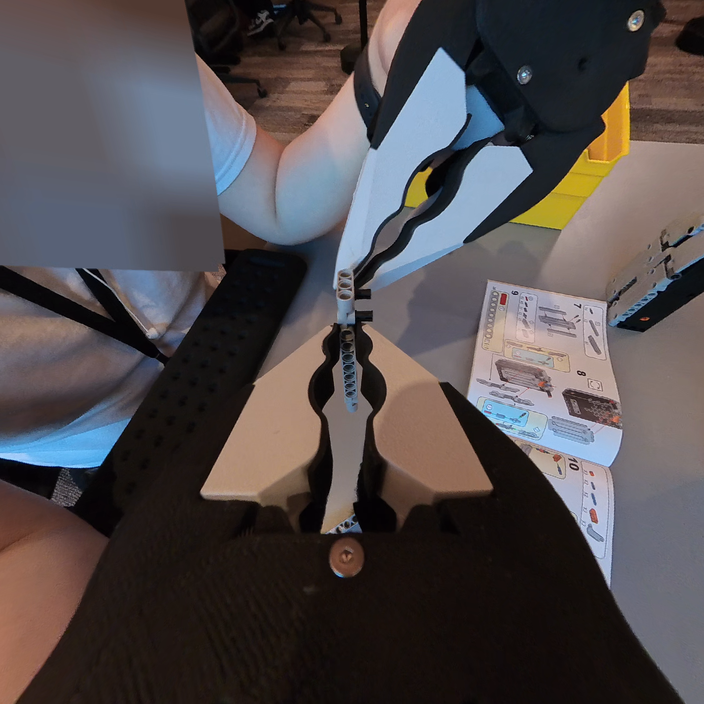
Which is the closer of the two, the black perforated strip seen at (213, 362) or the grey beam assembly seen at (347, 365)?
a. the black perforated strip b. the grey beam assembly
b
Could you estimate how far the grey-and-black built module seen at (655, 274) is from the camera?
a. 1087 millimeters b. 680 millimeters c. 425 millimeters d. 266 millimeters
d
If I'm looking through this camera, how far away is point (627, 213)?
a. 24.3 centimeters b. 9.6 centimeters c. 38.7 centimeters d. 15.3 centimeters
c
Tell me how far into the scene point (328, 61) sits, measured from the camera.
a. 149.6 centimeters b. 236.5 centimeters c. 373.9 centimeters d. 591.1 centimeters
b
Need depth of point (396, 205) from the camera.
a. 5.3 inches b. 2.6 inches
a
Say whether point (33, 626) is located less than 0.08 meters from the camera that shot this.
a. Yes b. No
b
